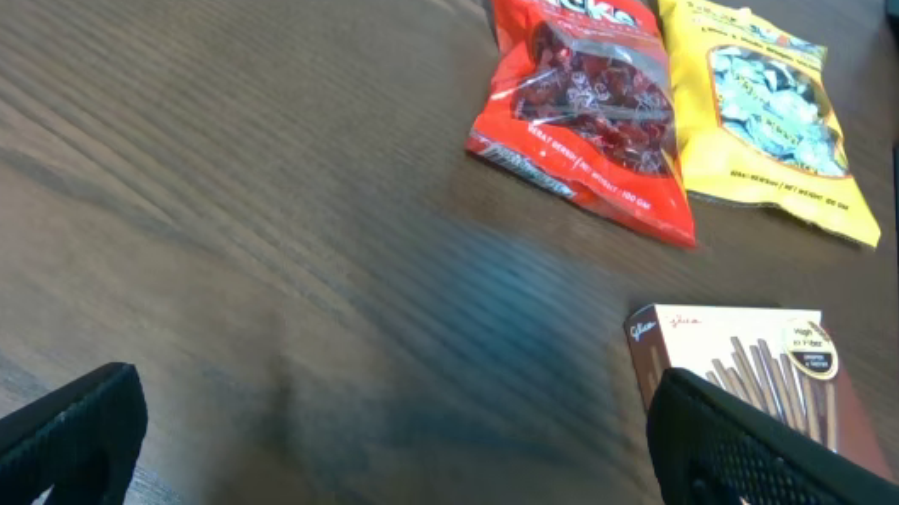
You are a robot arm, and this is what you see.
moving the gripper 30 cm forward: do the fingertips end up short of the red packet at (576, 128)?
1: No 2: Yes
1
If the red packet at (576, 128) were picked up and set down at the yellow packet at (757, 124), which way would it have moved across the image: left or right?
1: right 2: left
1
